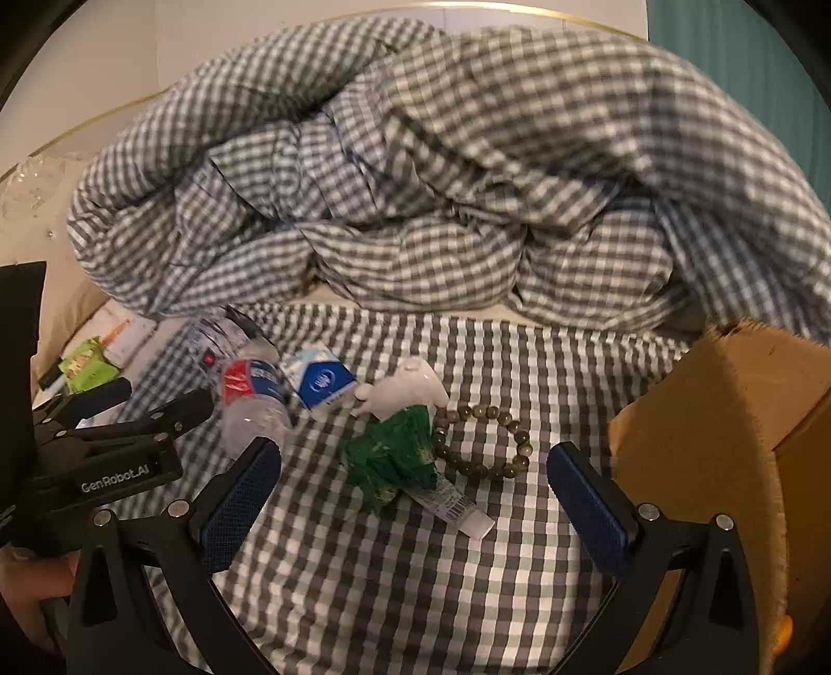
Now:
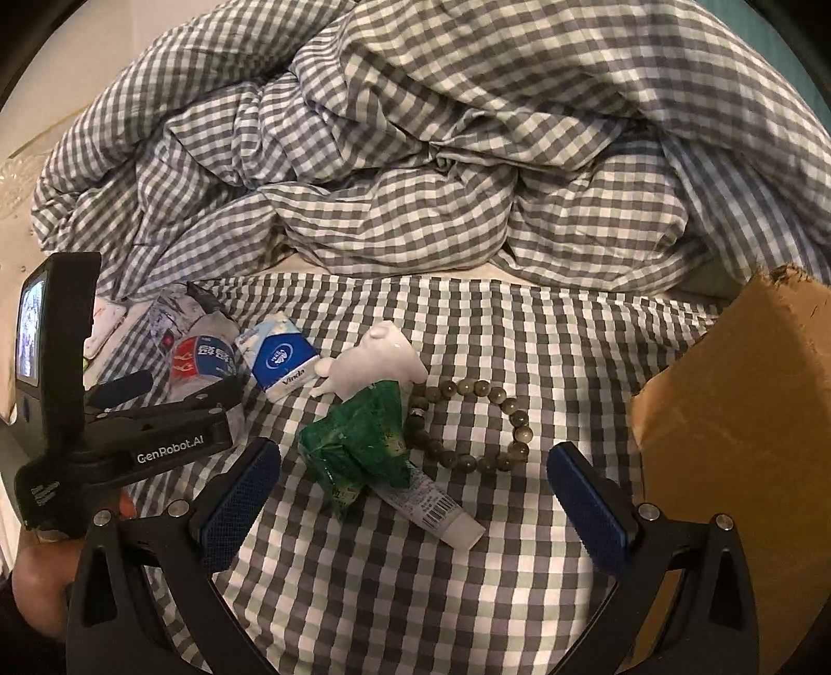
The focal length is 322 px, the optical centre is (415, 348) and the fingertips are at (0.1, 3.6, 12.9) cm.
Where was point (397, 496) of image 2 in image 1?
[425, 496]
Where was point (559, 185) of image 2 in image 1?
[562, 238]
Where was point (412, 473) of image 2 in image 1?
[437, 478]
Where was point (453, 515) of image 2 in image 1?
[469, 511]
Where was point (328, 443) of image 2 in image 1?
[373, 453]
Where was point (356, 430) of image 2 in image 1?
[396, 443]
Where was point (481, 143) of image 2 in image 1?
[499, 204]
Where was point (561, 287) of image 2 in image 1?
[560, 328]
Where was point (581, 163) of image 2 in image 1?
[583, 222]
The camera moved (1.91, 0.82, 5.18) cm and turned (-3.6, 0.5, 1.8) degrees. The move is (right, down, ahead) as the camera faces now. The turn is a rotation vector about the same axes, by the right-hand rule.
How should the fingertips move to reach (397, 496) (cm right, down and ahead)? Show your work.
In image 1: (425, 496)
Lens distortion: too large to triangulate
Depth by eye ~ 17.2 cm
Right of the camera ~ -1.1 cm
Down from the camera ~ 8.5 cm
From the fingertips = (right, down, depth) - fingertips = (-1.1, 8.5, 17.2) - (0.1, 3.6, 12.9) = (-1.2, 4.9, 4.3) cm
Between the fingers? no
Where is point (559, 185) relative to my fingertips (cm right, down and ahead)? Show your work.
In image 1: (562, 238)
Lens distortion: too large to triangulate
Depth by eye ~ 24.3 cm
Right of the camera ~ 13.0 cm
Down from the camera ~ -14.8 cm
From the fingertips = (right, down, depth) - fingertips = (13.0, -14.8, 24.3) - (0.1, 3.6, 12.9) = (12.9, -18.4, 11.4) cm
Between the fingers? no
